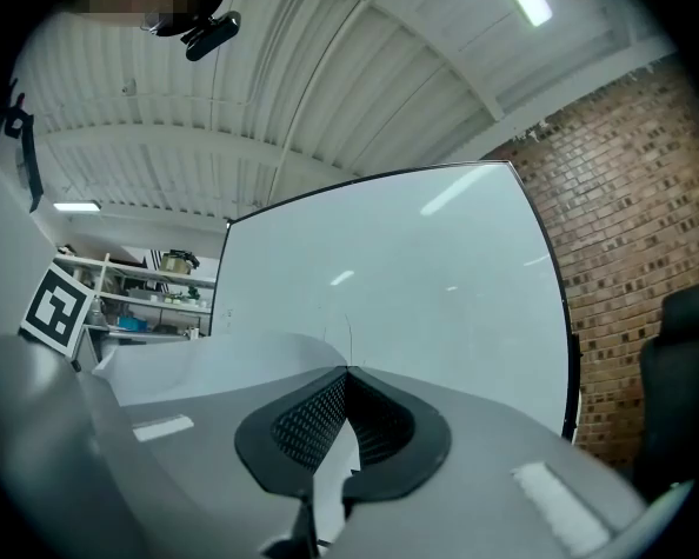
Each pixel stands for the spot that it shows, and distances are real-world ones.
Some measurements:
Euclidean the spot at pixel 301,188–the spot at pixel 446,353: 224.5 cm
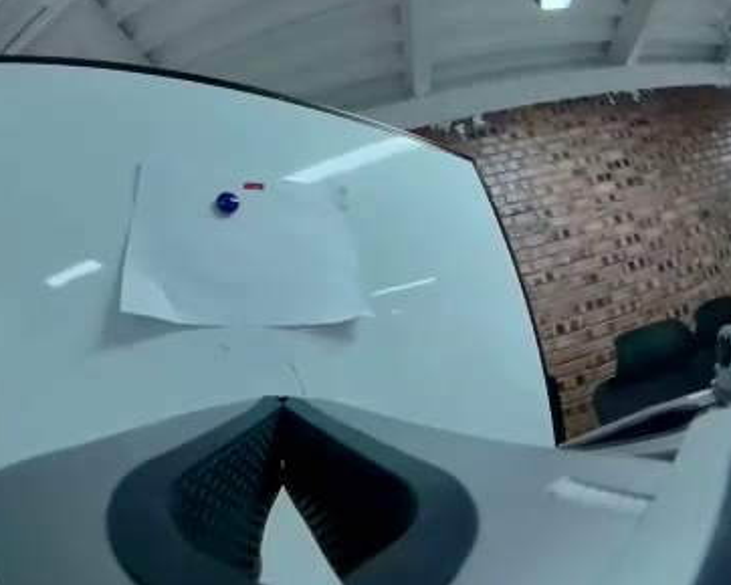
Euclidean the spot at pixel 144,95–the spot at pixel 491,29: 204.1 cm
